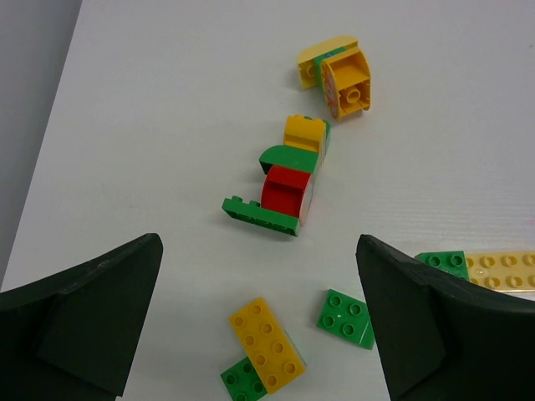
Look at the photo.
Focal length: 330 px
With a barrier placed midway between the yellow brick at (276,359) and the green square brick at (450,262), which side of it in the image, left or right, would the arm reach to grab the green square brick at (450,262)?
Right

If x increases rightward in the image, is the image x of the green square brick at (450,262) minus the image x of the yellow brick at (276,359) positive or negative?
Positive

